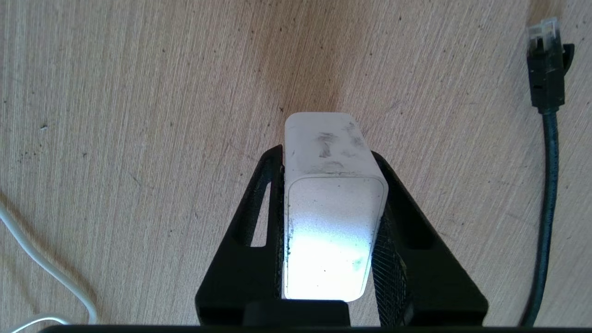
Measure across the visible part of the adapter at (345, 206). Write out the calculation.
Physical span: about 3.2 cm
Opposite edges: (284, 206), (384, 207)
Span in pixels = sqrt((384 - 284)^2 + (207 - 206)^2) = 100 px
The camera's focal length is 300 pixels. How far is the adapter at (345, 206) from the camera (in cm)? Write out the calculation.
Depth = focal length * physical span / span in pixels = 300 * 3.2 / 100 = 9.6 cm
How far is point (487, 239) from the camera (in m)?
0.18
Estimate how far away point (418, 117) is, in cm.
15.0
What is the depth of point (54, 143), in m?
0.14
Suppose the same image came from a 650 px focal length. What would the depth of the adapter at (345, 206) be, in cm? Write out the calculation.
Depth = focal length * physical span / span in pixels = 650 * 3.2 / 100 = 20.8 cm
